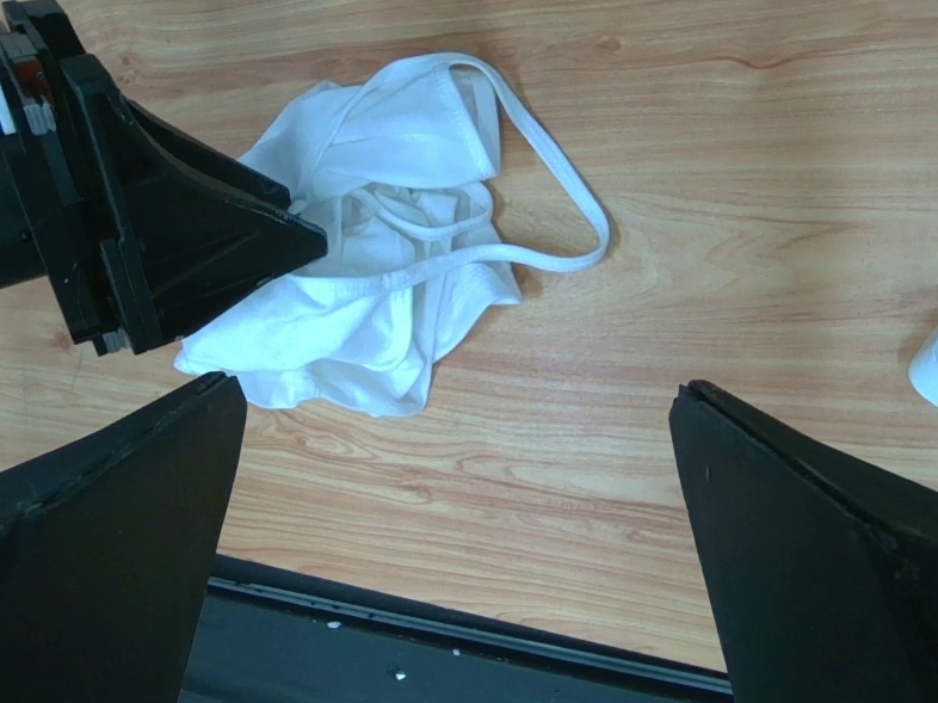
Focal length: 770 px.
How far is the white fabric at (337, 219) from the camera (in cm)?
34.2
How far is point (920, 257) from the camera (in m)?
0.275
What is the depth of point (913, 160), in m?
0.272
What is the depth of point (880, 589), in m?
0.075
